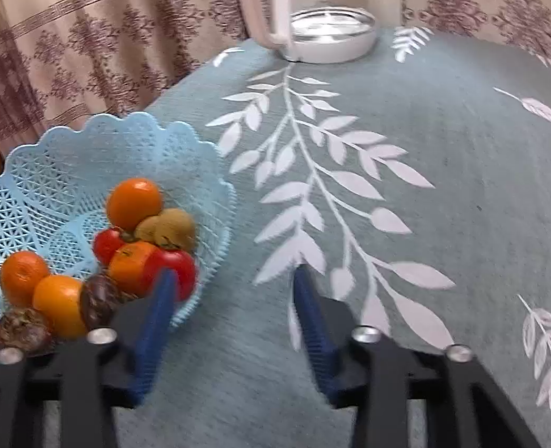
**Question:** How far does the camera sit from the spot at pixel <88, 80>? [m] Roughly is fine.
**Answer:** 0.81 metres

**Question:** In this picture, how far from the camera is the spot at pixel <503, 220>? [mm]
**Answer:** 191 millimetres

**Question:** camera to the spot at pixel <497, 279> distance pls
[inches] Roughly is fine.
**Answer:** 7 inches

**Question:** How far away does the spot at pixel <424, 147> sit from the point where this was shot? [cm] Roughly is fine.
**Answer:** 25 centimetres

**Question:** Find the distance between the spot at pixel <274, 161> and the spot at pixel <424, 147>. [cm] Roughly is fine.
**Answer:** 13 centimetres

